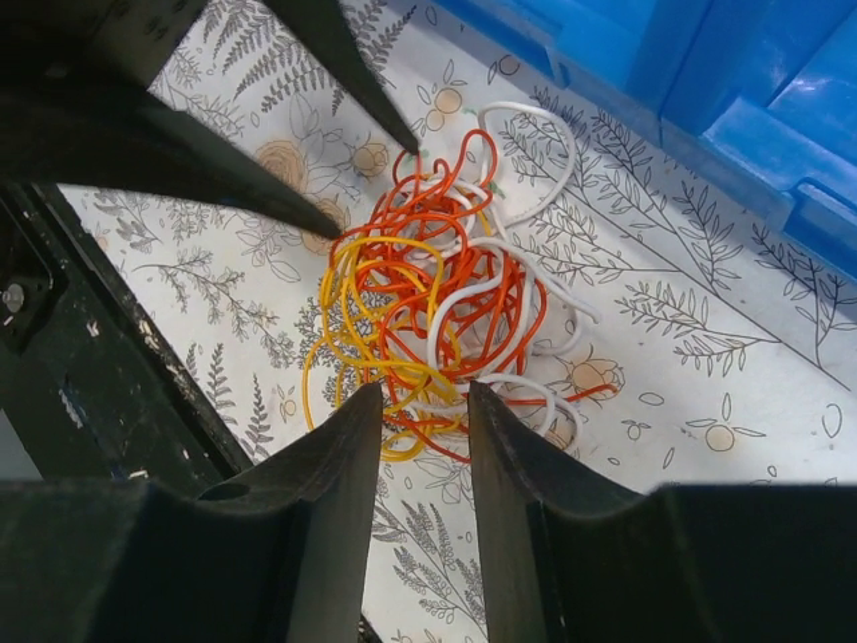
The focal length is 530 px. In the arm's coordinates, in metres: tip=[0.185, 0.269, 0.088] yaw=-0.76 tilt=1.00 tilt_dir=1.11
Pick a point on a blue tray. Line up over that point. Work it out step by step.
Blue tray: pixel (769, 137)
Going straight down, the gripper lands at: (502, 385)
Offset right in the picture ~ 0.088 m
Offset up in the picture ~ 0.066 m
Picture right, in the arm's axes = (cos(yaw), sin(yaw)) = (cos(-0.76), sin(-0.76)) = (0.725, -0.689)
Picture up, in the arm's axes = (-sin(yaw), cos(yaw)) = (0.689, 0.725)
Move = offset right * picture right + offset up * picture up = 0.088 * (0.725, -0.689) + 0.066 * (0.689, 0.725) = (0.109, -0.013) m
New position = tip + move = (0.185, 0.269) + (0.109, -0.013) = (0.294, 0.256) m
Length of the move = sqrt(0.109**2 + (-0.013)**2) = 0.110 m
Lined up already (within 0.02 m)? 0.110 >= 0.02, so no
